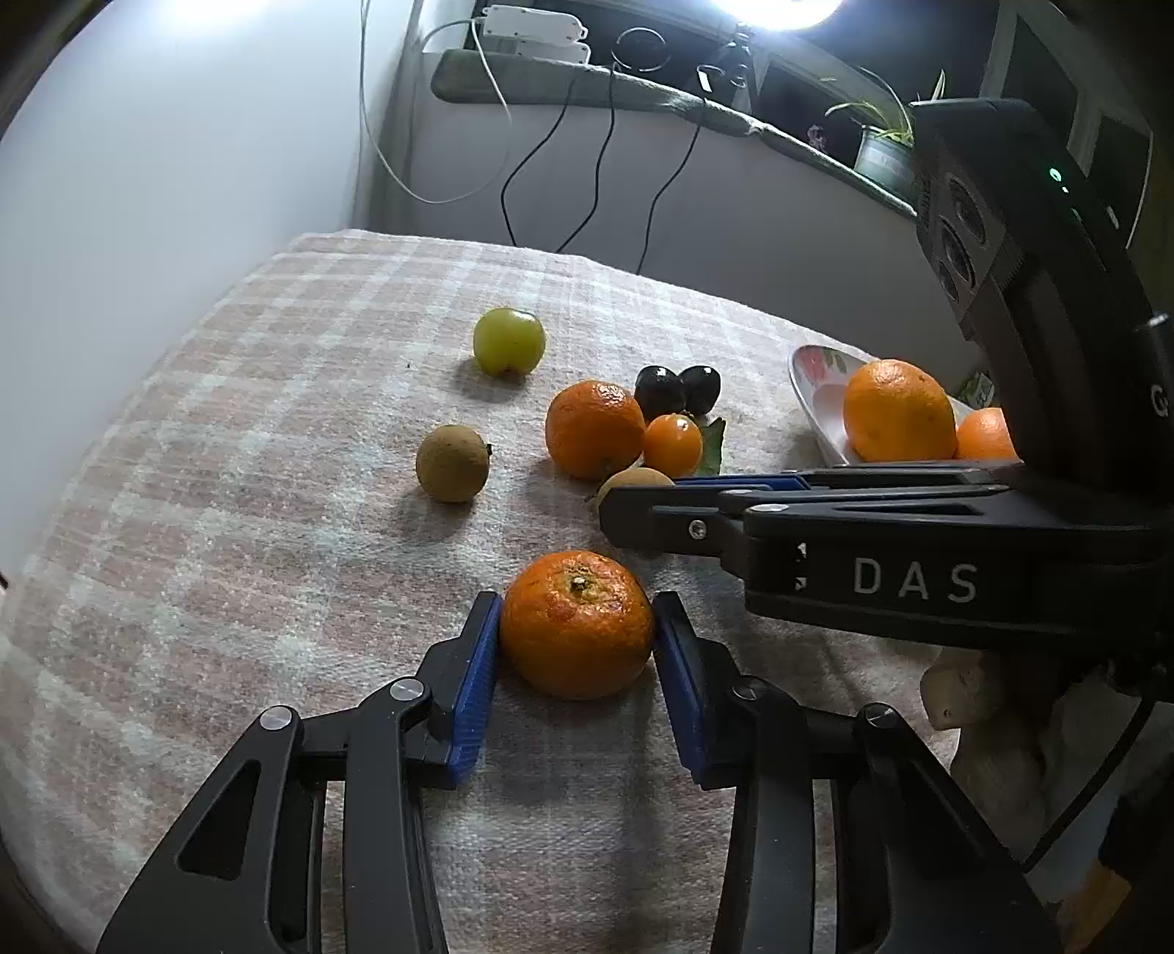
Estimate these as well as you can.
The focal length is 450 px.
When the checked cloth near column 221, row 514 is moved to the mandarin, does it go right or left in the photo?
right
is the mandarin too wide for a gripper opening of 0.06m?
no
